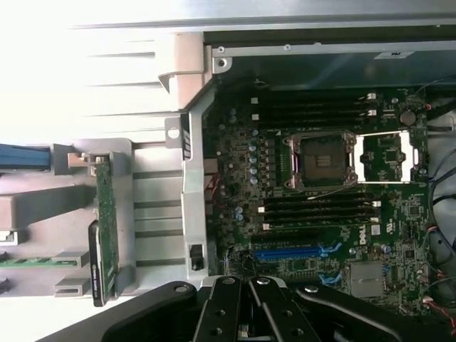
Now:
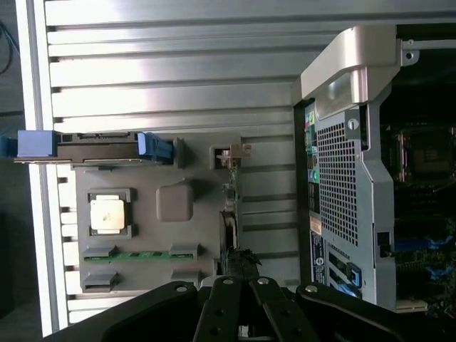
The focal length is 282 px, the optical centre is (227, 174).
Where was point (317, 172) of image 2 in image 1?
hidden
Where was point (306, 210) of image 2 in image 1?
hidden
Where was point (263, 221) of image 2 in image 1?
[157, 228]
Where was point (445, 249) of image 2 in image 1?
[339, 257]
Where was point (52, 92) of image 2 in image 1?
out of view
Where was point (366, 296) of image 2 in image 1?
hidden
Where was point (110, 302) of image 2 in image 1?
[1, 310]
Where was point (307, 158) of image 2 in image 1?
hidden
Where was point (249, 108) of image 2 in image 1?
[140, 113]
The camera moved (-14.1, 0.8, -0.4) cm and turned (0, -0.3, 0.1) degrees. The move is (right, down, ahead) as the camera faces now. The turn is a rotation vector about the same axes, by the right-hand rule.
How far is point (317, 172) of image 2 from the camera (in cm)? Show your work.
Match in image 1: hidden, so can't triangulate
Estimated depth ≈ 32.5 cm
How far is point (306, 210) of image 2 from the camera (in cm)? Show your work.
Match in image 1: hidden, so can't triangulate
Estimated depth ≈ 36.2 cm
